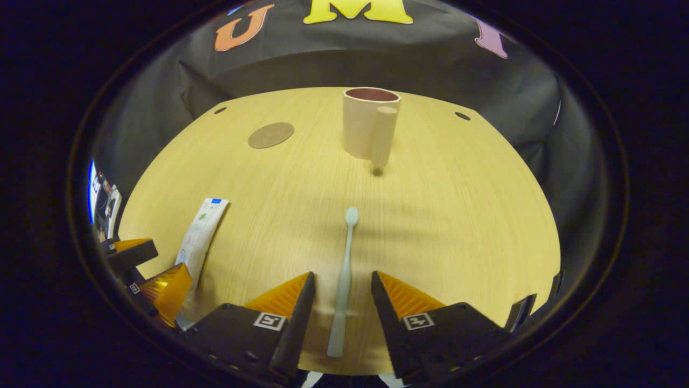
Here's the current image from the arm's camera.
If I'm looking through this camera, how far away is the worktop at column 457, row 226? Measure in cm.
18.3 cm
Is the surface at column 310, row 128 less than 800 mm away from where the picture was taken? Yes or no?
yes
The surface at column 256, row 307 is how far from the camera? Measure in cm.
7.6 cm
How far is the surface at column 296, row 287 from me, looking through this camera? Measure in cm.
11.1 cm
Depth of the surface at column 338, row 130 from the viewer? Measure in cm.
30.3 cm
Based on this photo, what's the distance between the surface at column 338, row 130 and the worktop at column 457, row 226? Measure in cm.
26.9 cm
